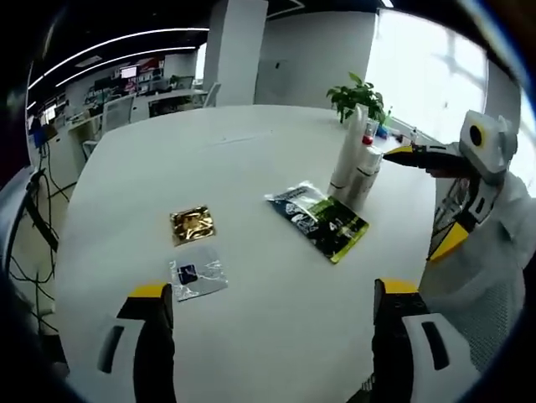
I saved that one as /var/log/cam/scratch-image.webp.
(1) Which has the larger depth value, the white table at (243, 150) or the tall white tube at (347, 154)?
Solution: white table
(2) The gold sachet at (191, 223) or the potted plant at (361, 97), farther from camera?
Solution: potted plant
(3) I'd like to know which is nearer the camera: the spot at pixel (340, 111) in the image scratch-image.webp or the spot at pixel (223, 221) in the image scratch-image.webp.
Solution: spot at pixel (223, 221) in the image scratch-image.webp
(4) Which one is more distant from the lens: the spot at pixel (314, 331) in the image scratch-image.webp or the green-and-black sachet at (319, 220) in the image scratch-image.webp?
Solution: green-and-black sachet at (319, 220) in the image scratch-image.webp
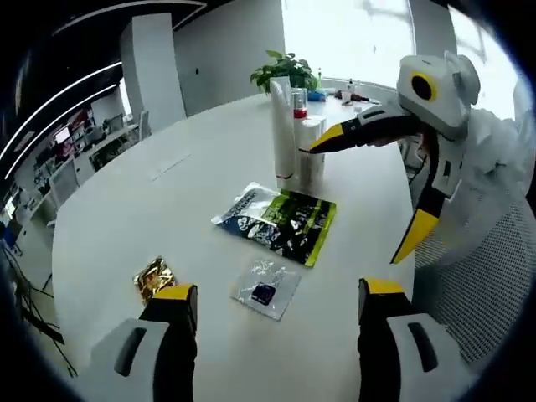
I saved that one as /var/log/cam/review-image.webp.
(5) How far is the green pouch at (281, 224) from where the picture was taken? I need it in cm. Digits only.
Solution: 25.1
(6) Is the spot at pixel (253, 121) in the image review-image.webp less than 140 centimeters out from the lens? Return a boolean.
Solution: true
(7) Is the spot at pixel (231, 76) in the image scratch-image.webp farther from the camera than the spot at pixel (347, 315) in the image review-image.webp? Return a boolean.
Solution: true
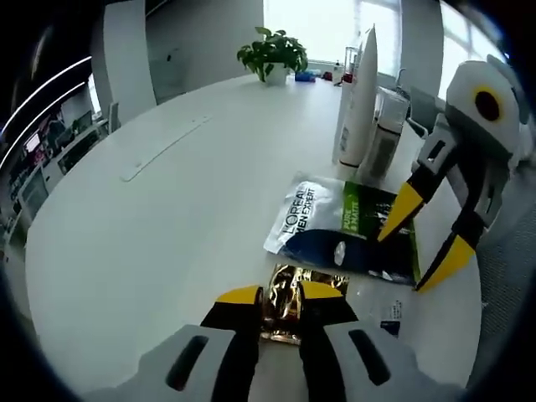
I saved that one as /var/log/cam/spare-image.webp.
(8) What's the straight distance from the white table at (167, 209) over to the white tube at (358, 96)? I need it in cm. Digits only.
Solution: 24.2
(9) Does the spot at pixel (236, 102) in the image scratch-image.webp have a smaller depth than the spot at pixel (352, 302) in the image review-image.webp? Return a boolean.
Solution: false
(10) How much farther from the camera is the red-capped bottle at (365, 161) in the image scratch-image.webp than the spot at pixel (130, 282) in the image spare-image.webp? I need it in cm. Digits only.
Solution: 13.8
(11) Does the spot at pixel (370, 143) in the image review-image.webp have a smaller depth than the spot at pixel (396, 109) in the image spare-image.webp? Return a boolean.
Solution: false
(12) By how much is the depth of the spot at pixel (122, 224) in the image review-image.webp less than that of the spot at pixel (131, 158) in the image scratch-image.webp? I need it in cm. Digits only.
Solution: 10.4
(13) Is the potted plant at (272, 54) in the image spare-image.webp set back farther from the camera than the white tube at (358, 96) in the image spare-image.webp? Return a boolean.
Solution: true
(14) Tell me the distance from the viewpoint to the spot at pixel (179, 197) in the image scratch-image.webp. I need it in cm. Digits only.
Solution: 28.6
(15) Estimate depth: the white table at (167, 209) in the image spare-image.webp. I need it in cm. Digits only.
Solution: 19.1
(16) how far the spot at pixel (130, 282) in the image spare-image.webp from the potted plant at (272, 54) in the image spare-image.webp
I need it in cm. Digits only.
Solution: 96.2
